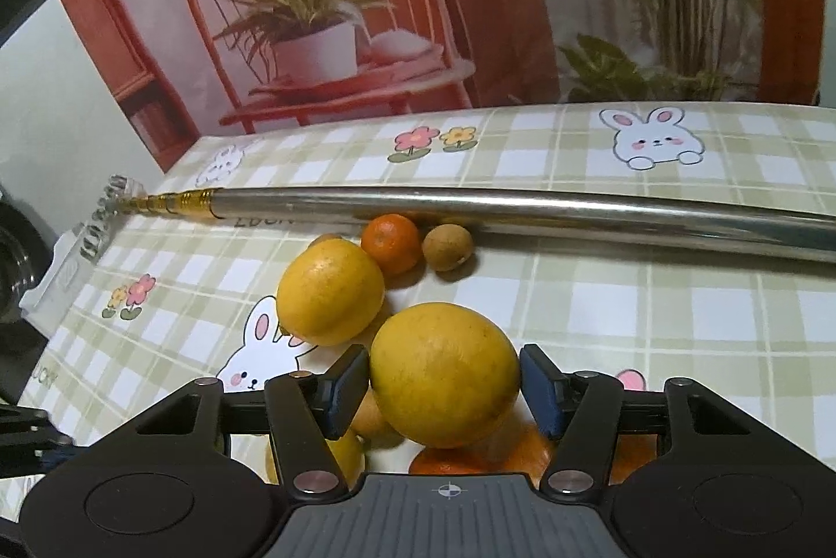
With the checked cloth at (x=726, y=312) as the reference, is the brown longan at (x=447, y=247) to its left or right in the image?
left

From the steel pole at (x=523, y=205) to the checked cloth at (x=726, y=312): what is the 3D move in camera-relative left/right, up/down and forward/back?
0.10 meters to the right / 0.06 meters down / 0.06 meters back

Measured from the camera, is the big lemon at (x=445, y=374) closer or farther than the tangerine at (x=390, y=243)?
closer

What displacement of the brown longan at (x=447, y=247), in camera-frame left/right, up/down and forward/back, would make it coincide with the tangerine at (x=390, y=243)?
0.03 meters to the left / 0.00 meters up / 0.00 meters forward

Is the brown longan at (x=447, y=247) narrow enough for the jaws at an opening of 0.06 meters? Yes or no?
yes

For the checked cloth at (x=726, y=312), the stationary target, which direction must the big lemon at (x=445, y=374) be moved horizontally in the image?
right

